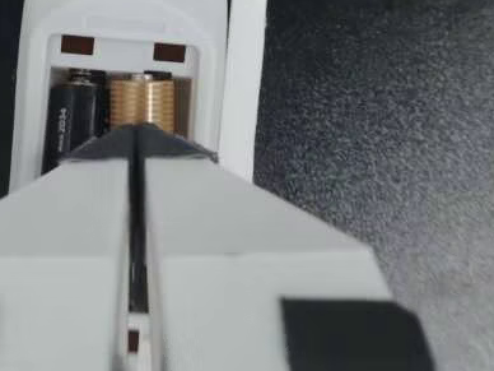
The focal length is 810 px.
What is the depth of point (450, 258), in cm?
20.2
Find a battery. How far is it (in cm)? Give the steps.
Location: (75, 116)
Opposite edges: (48, 120), (102, 125)
Size in pixels = √((102 − 48)² + (125 − 120)²) = 54 px
Real size ≈ 1.2 cm
Distance = focal length × real size ÷ size in pixels = 810 × 1.2 ÷ 54 = 18.0 cm
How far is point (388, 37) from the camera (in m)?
0.204
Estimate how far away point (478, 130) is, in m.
0.204
